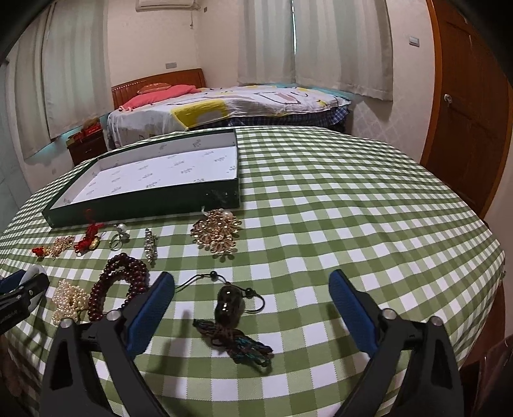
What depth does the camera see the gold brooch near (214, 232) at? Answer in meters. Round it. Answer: 0.17 m or so.
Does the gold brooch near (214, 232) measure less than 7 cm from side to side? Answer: yes
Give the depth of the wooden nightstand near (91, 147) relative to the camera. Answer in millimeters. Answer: I'd estimate 1495 mm.
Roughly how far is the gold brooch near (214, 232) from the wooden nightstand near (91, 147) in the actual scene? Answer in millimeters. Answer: Just about 2274 mm.
